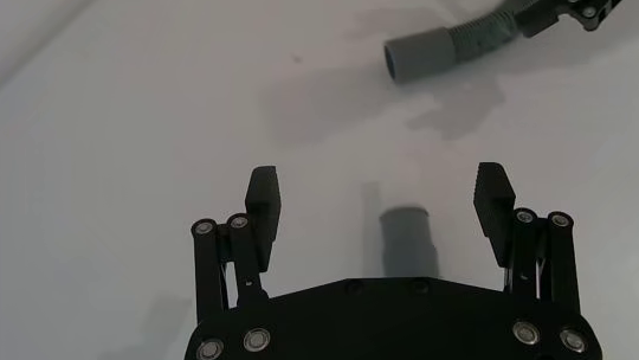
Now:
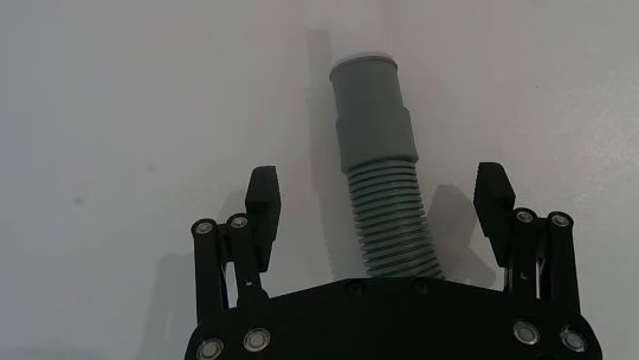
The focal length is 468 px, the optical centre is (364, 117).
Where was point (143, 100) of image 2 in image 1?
hidden
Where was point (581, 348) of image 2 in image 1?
on the gripper
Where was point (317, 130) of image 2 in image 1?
hidden
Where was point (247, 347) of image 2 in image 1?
on the gripper
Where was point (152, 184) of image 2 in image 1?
hidden
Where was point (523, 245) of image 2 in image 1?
on the gripper
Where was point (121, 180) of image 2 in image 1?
hidden
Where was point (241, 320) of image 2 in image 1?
on the gripper
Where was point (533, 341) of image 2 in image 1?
on the gripper
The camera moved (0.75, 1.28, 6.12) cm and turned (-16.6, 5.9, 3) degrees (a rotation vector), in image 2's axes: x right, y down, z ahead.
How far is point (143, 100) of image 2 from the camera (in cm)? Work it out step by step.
Match in image 1: hidden, so can't triangulate
Depth by eye ≈ 19.2 cm
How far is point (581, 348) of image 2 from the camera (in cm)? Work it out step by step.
Match in image 1: it moves with the camera, so can't triangulate
Depth by eye ≈ 9.9 cm
